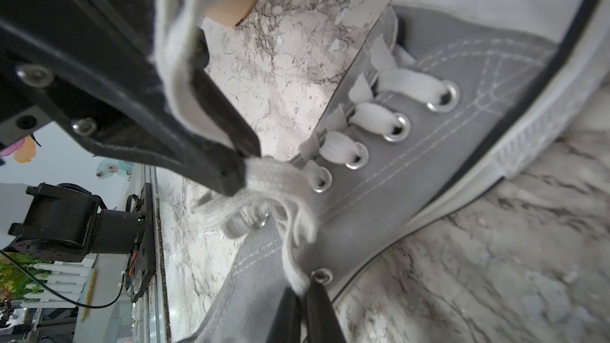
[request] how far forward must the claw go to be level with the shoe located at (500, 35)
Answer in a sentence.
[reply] For the fingertips to be even with the shoe located at (500, 35), the arm must advance 16 millimeters.
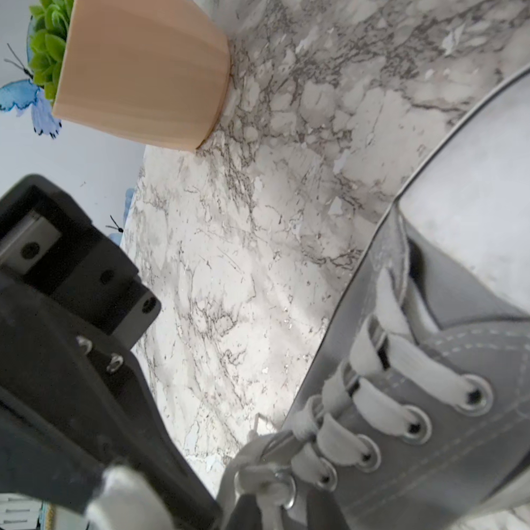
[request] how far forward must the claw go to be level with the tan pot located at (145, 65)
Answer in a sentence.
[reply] For the fingertips to be even with the tan pot located at (145, 65), the arm must advance 262 millimeters.
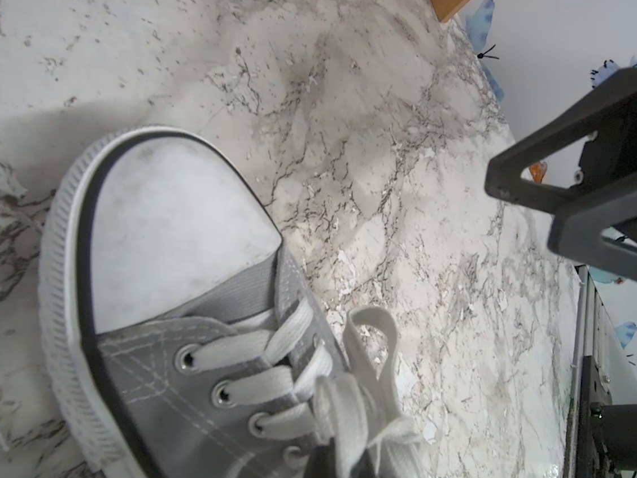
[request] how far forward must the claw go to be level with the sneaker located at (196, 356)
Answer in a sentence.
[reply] For the fingertips to be even with the sneaker located at (196, 356), the arm must advance 26 millimeters.
